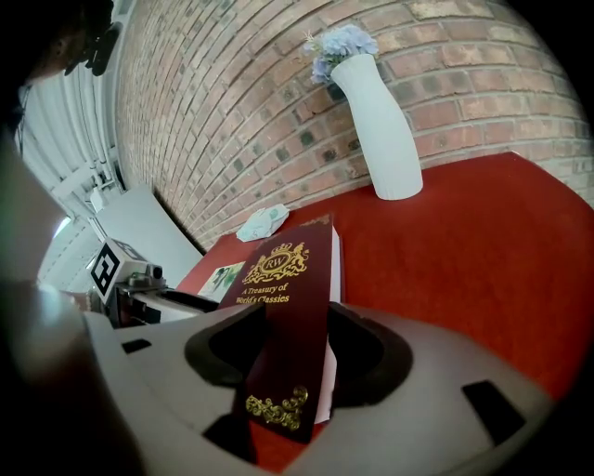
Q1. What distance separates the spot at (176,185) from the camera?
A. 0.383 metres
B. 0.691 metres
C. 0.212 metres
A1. B

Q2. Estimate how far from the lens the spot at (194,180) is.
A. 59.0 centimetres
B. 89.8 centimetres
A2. A

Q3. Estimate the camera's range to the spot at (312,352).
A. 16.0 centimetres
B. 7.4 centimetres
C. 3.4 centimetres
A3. B

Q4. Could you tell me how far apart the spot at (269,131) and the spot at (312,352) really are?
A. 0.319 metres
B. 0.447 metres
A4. B

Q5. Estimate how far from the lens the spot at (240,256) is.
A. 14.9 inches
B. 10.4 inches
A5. A

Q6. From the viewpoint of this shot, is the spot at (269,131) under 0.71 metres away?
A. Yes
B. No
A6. A

